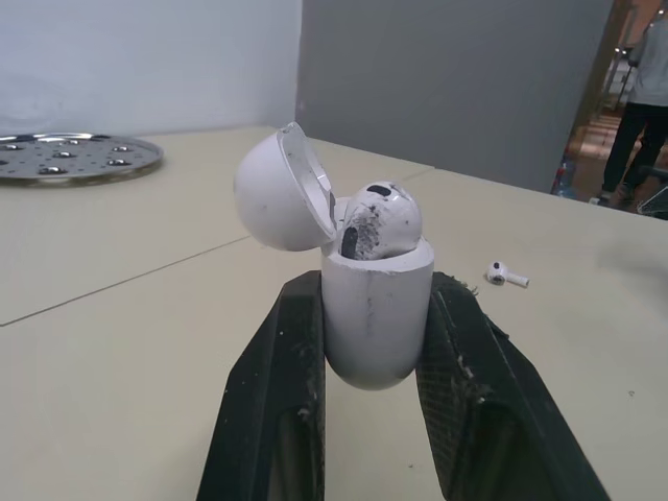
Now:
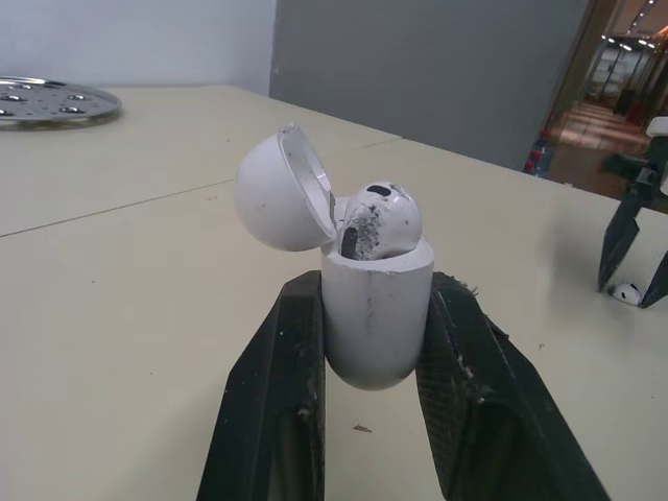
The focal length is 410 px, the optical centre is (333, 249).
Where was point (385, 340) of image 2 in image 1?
moved
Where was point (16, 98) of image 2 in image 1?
[66, 154]
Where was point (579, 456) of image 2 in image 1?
on the gripper
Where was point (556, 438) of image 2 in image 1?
on the gripper
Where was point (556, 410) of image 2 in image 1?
on the gripper
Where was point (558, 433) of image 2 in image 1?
on the gripper
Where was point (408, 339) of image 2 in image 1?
on the gripper
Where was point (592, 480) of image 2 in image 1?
on the gripper
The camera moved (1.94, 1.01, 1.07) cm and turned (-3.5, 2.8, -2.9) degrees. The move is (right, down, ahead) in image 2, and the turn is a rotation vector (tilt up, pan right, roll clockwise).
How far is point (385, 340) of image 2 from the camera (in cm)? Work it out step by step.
Same point in image 1: it moved, so can't triangulate
Estimated depth ≈ 7.3 cm
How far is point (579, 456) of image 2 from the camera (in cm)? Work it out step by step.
Same point in image 1: it moves with the camera, so can't triangulate
Estimated depth ≈ 5.6 cm
